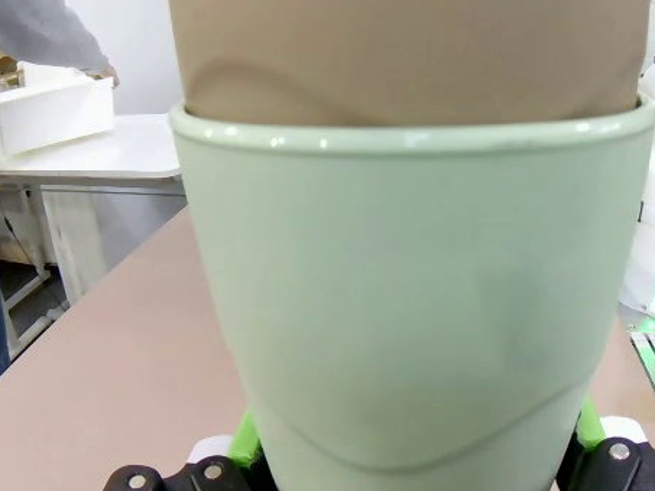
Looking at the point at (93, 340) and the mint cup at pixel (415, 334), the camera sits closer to the mint cup at pixel (415, 334).
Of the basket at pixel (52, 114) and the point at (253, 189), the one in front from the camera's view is the point at (253, 189).
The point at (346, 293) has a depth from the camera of 0.063 m.
